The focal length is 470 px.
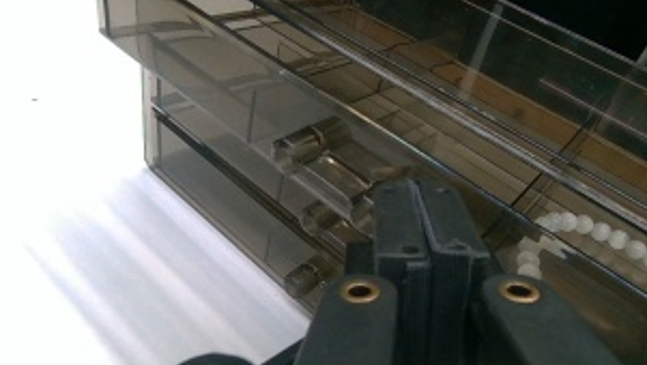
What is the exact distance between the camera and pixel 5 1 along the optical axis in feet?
1.084

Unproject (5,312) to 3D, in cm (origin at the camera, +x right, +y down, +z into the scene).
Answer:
(-10.5, 4.3, 16.7)

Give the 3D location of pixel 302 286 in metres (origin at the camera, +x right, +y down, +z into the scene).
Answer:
(-0.007, 0.038, 0.170)

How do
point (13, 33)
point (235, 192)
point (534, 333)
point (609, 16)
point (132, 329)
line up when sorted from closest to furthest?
point (534, 333) → point (132, 329) → point (235, 192) → point (13, 33) → point (609, 16)

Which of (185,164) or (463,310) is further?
(185,164)

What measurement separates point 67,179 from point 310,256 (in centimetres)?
12.0

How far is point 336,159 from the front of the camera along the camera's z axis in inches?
5.17

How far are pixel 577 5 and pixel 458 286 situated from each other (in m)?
1.700

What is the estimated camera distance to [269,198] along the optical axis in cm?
17.7

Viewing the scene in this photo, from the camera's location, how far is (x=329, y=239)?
14.9 centimetres

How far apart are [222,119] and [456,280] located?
0.114 metres

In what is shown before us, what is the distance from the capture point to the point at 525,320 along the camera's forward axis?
6.1cm

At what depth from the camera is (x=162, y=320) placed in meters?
0.173

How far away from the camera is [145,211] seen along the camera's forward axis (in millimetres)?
212

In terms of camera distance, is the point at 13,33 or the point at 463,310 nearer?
the point at 463,310

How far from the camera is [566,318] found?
60mm

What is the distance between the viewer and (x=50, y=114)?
0.250 meters

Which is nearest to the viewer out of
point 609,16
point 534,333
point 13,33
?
point 534,333

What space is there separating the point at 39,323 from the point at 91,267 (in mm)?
26

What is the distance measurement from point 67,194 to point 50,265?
3.9cm

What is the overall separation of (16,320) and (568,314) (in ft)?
0.564

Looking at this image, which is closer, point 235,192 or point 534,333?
point 534,333

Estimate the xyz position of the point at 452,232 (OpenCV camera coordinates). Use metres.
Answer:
(0.023, 0.009, 0.080)
